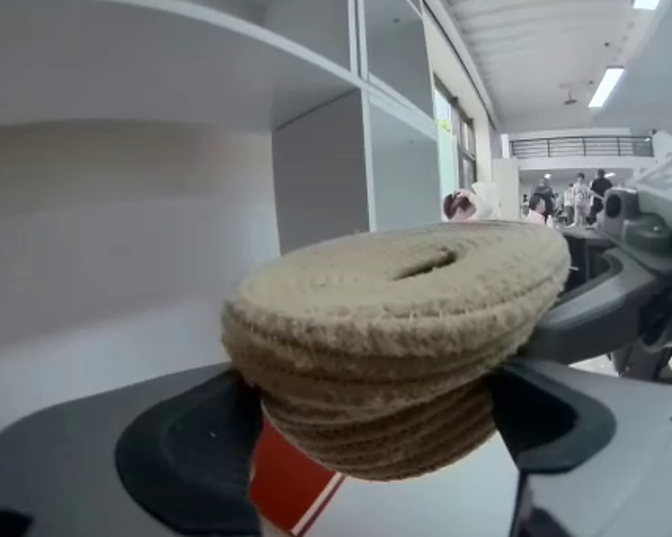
[request] What's the camera's distance to the spot at [583, 104] (metres)?
[reply] Estimated at 2.06 m.
[request] The spot at [573, 118] — depth (metres)?
[reply] The camera is 2.34 m from the spot at [573, 118].
[request] what is distance of the spot at [396, 186] to the camera
[metres]
[reply] Its depth is about 0.53 m.
[request] How far does the camera sit from the spot at [575, 159] (metres)?
[reply] The camera is 2.64 m from the spot at [575, 159].
[request] Based on this photo, what's the distance between the spot at [573, 118] and the spot at [396, 186] (metres)?
[reply] That's roughly 4.91 m.
[request] I need to know: is the spot at [438, 54] nearer the camera than the spot at [291, 165] is?
[reply] No
[request] Compute the depth of the spot at [182, 192] in camera coordinates. [metres]
[reply] Depth: 0.42 m.
